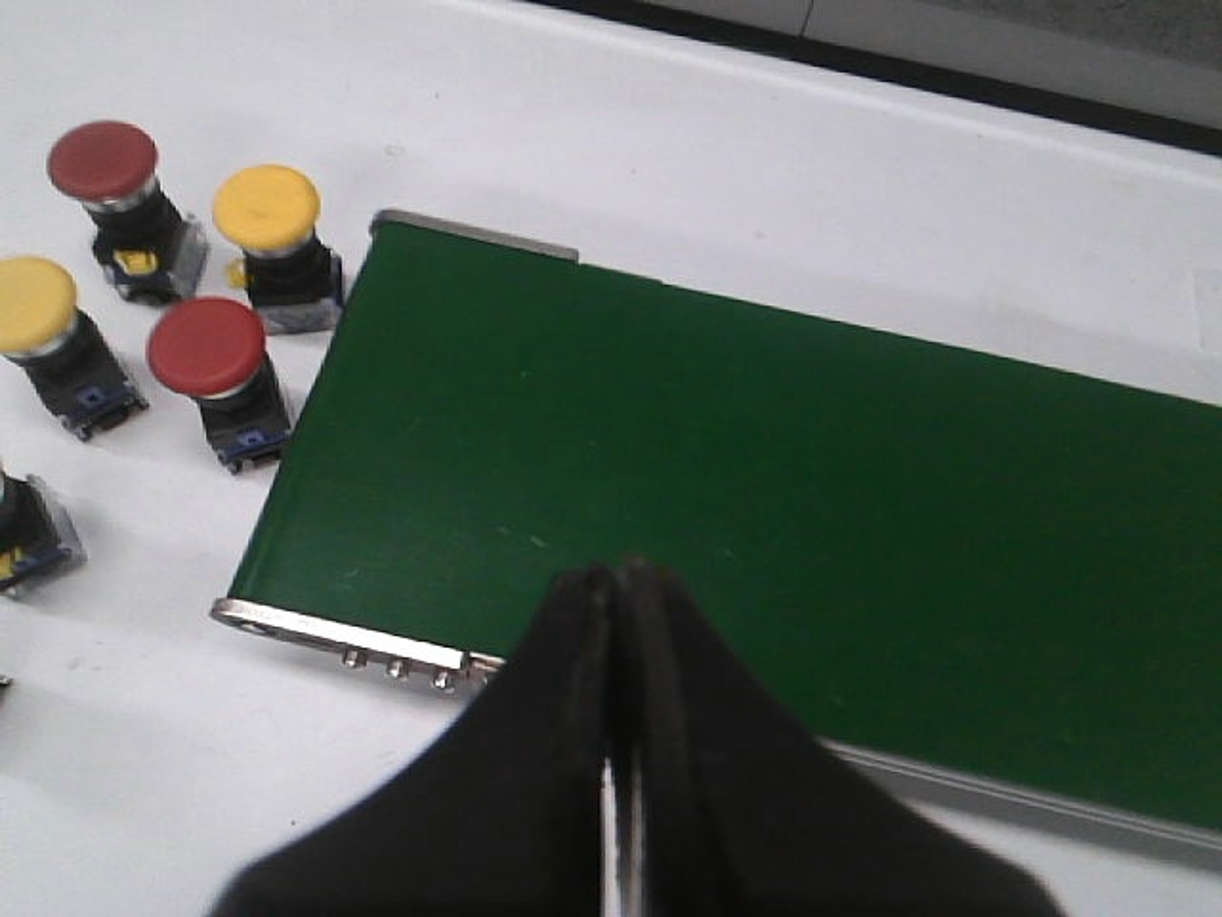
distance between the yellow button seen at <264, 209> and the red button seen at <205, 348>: 0.06 m
